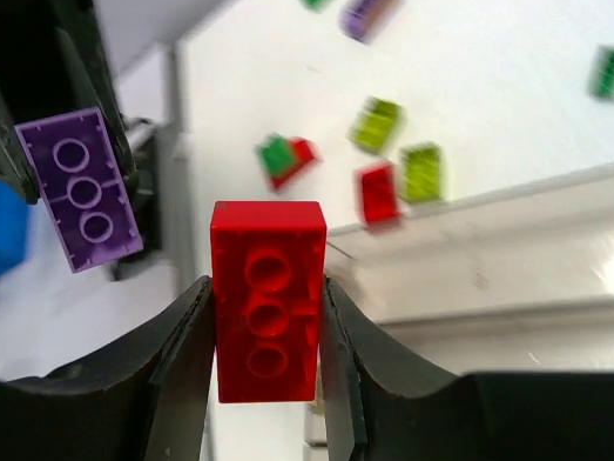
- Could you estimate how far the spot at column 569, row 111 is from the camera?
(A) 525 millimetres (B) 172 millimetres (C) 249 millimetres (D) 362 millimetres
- (D) 362 millimetres
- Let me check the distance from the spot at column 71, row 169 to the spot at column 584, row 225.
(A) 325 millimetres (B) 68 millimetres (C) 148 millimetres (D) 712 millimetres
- (A) 325 millimetres
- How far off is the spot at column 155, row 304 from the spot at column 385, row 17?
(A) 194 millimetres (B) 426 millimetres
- (B) 426 millimetres
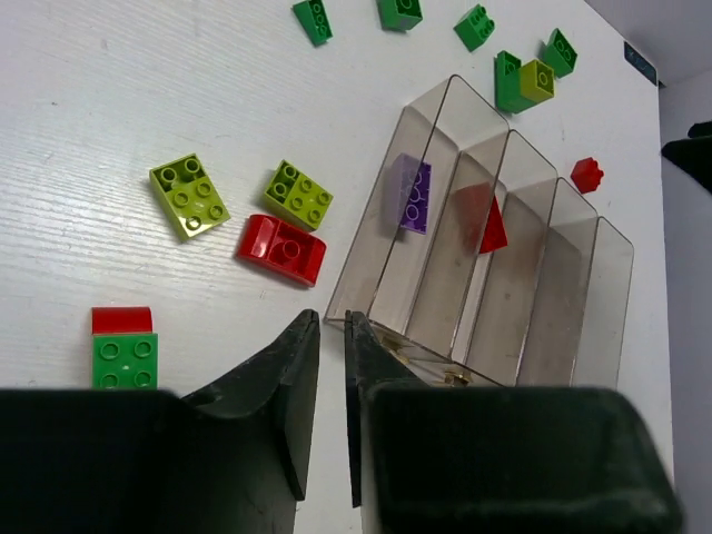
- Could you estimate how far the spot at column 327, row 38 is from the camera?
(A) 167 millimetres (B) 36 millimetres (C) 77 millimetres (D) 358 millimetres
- (D) 358 millimetres
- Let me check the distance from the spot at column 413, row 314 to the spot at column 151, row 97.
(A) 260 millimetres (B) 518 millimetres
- (A) 260 millimetres
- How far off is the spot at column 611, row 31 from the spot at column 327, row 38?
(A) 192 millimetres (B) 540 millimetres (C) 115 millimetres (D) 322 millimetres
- (B) 540 millimetres
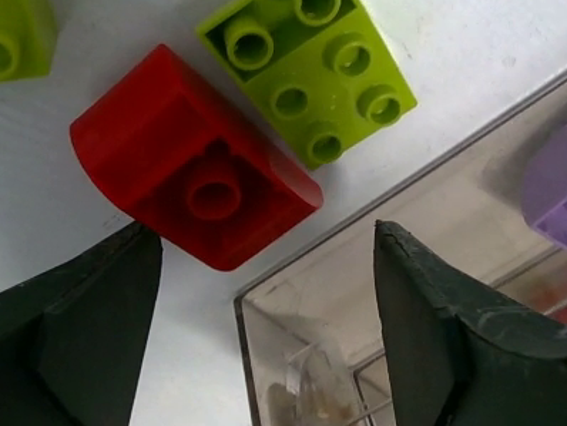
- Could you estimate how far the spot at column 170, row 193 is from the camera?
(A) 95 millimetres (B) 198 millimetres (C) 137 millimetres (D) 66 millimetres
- (C) 137 millimetres
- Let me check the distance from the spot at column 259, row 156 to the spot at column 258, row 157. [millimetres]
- 1 millimetre.
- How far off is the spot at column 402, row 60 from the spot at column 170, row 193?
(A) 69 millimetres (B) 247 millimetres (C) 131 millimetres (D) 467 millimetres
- (A) 69 millimetres
